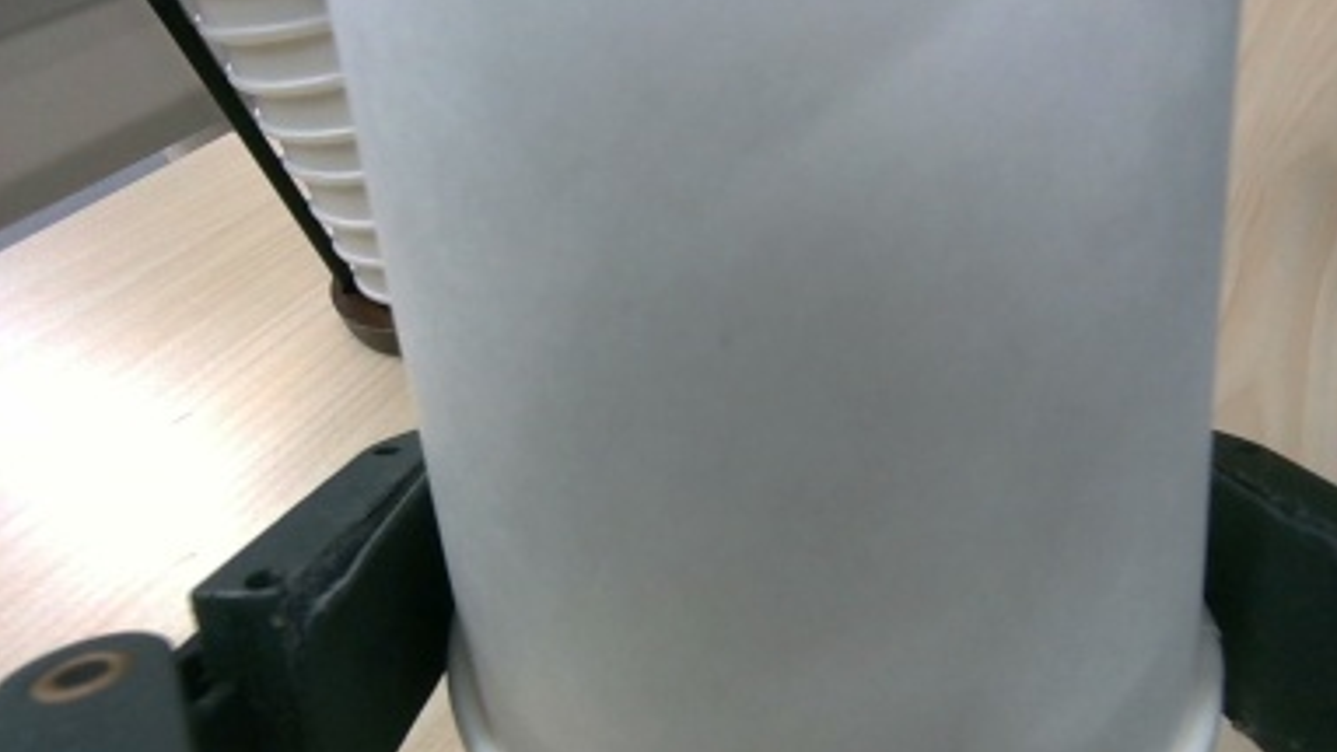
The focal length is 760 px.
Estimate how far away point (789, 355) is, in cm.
4.8
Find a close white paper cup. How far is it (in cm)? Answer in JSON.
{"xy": [803, 218], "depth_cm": 4.5}
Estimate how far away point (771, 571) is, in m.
0.053
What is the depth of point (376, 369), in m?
0.263
